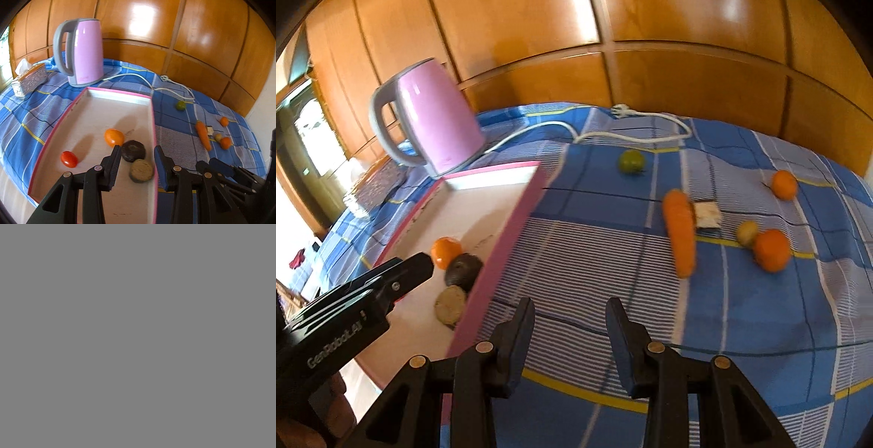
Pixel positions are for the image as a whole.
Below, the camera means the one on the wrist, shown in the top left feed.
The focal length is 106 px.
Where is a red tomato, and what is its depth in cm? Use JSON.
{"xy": [69, 159], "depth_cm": 13.3}
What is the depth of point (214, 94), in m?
0.483
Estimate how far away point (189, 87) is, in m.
0.494
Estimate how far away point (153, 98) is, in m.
0.330
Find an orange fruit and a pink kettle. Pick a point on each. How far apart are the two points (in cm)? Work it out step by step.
Orange fruit: at (114, 137), depth: about 17.3 cm
Pink kettle: at (86, 51), depth: about 24.7 cm
Difference across the image: about 26.4 cm
Depth difference = 24.7 - 17.3 = 7.4 cm
Total distance = sqrt(difference across the image^2 + depth difference^2) = sqrt(26.4^2 + 7.4^2) = 27.4 cm
